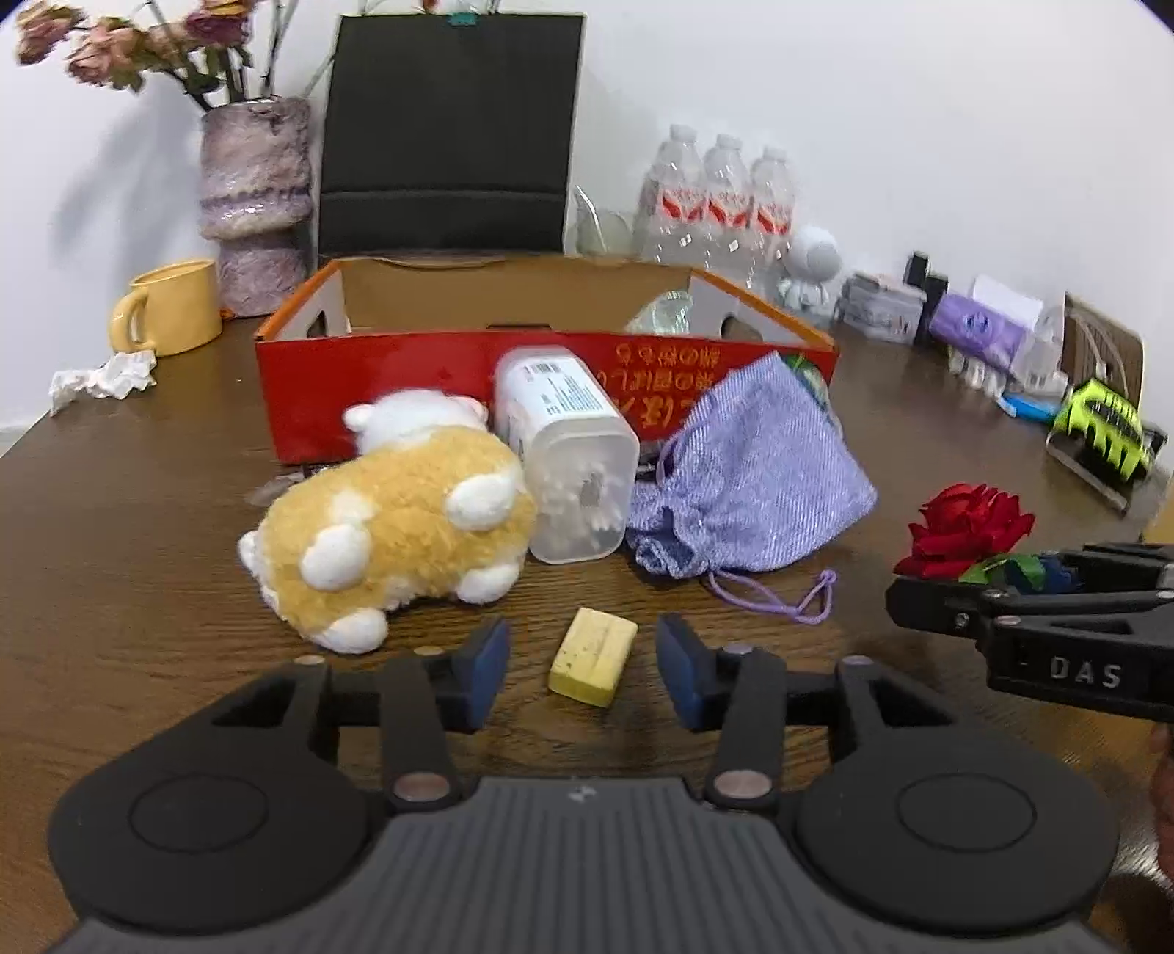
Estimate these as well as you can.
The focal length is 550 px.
Going from the red cardboard box @ (441, 368) to the purple drawstring pouch @ (749, 478) in camera left/right, up/down and forward/back terms: 148 mm to the right, 53 mm down and 1 mm forward.
Horizontal move in the image needed to bring the yellow-and-white plush toy @ (389, 536) to the small yellow block @ (593, 655): right.
The answer for where the small yellow block @ (593, 655) is vertically in the image relative to the purple drawstring pouch @ (749, 478) is down.
The small yellow block @ (593, 655) is offset from the black paper bag @ (448, 140), in the camera's directions, by 136 mm to the right, 399 mm down and 273 mm back.
Horizontal move in the image needed to bring the red cardboard box @ (441, 368) to the yellow mug @ (169, 309): left.
The vertical direction in the picture that takes the yellow mug @ (169, 309) to the small yellow block @ (593, 655) is down.
